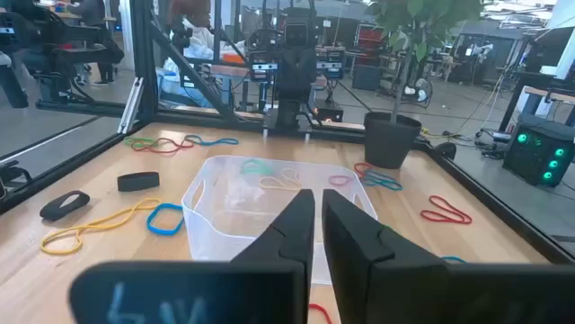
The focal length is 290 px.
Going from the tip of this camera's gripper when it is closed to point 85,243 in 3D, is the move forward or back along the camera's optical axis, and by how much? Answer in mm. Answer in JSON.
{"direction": "forward", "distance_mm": 216}

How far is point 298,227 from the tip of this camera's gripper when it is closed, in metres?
0.036

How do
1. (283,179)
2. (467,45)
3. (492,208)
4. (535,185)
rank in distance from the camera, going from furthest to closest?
(467,45) → (535,185) → (492,208) → (283,179)

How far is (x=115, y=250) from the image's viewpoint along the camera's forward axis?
0.320 meters

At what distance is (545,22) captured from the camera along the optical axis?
368.8cm

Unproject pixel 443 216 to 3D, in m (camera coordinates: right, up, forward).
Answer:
(0.256, -0.089, 0.474)

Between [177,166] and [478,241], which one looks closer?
[478,241]

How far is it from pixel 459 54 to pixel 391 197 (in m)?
4.590

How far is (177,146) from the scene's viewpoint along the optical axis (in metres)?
0.617

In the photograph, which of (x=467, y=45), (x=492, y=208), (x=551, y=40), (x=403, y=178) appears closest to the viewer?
(x=492, y=208)

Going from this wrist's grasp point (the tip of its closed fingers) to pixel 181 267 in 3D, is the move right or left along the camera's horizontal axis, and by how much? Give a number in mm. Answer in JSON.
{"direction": "left", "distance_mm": 23}

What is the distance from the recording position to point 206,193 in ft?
1.216

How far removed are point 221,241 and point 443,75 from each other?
190.48 inches

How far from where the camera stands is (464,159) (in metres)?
3.627

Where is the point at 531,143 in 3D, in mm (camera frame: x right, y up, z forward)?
(2733, 201, 3229)

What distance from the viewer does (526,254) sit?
40.2 cm

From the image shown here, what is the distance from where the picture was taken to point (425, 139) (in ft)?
2.618

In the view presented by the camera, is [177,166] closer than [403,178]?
Yes

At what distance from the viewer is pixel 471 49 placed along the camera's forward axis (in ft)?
13.421

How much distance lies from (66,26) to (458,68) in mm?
4743

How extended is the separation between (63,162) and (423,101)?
4.526 metres

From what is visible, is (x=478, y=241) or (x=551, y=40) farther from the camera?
(x=551, y=40)

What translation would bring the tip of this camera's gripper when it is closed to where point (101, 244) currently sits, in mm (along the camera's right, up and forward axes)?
(-219, -75, 217)

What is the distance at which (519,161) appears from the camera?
3.336 meters

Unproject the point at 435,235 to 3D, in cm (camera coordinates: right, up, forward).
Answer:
(21.5, -10.6, 42.0)

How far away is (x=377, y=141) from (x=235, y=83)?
5.602 feet

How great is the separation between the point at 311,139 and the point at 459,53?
14.490 feet
